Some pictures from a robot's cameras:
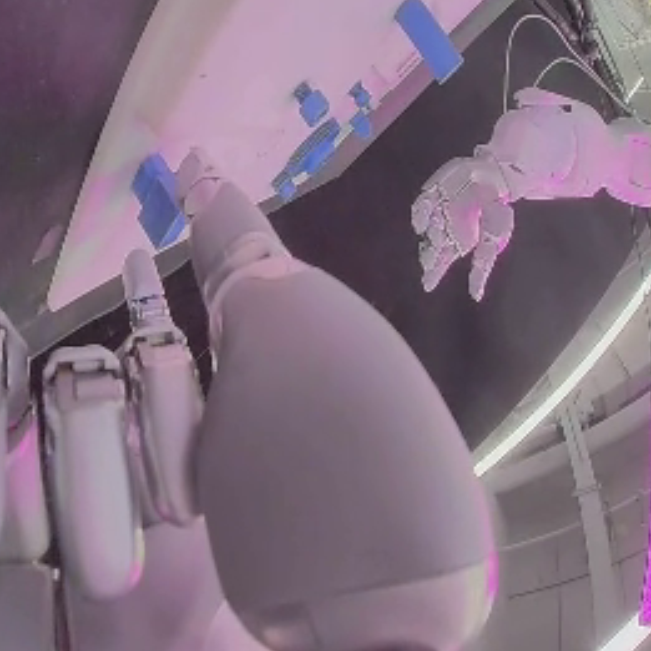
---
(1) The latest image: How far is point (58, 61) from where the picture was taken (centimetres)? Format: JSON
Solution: {"answer_cm": 5.1}
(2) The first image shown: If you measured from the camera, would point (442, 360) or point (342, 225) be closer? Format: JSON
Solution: {"answer": "point (342, 225)"}
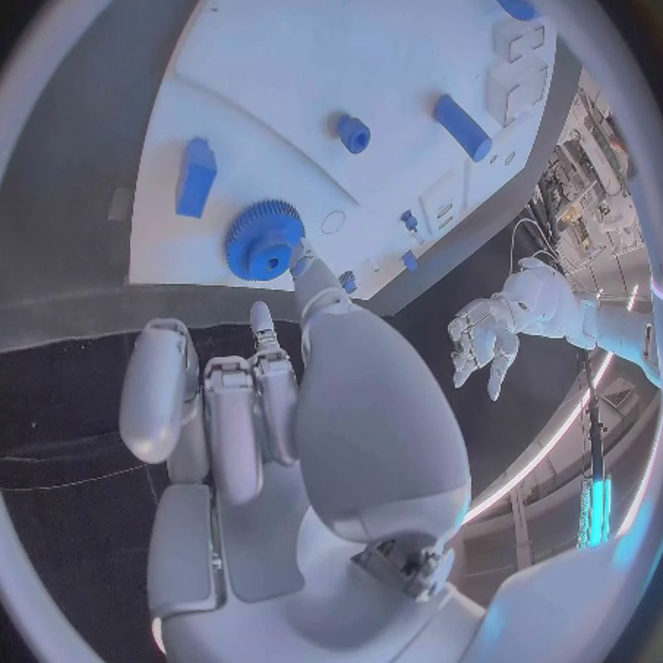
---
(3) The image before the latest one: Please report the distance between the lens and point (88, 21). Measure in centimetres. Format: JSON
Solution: {"answer_cm": 5.0}
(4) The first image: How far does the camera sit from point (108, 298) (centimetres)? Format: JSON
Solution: {"answer_cm": 21.4}
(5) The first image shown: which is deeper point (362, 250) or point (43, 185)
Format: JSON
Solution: {"answer": "point (362, 250)"}
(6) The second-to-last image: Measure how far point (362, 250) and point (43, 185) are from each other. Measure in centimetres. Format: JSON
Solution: {"answer_cm": 106.4}
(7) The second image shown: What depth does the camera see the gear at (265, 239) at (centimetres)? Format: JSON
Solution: {"answer_cm": 11.6}
